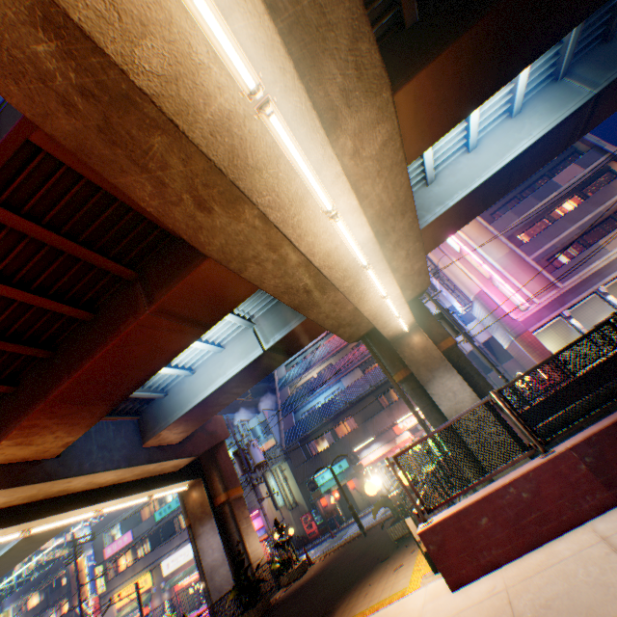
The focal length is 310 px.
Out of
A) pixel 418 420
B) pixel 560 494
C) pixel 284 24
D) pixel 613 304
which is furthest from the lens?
pixel 613 304

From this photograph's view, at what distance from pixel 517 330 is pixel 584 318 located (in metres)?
10.3

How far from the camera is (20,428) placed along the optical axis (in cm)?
860

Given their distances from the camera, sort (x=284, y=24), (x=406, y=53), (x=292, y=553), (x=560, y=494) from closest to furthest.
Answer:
(x=284, y=24) → (x=560, y=494) → (x=406, y=53) → (x=292, y=553)

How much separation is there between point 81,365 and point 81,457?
5413 mm

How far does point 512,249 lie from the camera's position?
2567 centimetres

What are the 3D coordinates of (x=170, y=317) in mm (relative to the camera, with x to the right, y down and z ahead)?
(-3647, 241, 8133)

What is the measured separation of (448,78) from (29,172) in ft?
28.4

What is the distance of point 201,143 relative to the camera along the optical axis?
381cm

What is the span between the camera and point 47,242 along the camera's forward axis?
658 cm

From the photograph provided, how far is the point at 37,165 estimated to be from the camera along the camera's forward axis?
18.9ft

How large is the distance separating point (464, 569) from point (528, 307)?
912 inches

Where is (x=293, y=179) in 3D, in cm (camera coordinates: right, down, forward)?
(-24, -204, 489)

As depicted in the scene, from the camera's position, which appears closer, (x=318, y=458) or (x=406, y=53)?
(x=406, y=53)

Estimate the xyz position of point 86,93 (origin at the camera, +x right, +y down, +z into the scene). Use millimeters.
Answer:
(-2836, -2738, 3938)

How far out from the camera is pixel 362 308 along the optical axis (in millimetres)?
10078

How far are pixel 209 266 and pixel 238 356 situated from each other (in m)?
6.14

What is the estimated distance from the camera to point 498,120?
10938 mm

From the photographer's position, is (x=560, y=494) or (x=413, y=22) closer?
(x=560, y=494)

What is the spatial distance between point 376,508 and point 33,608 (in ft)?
191

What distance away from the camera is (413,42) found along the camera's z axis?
21.5 feet

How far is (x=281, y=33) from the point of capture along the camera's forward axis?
4.23m

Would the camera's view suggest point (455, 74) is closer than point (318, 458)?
Yes
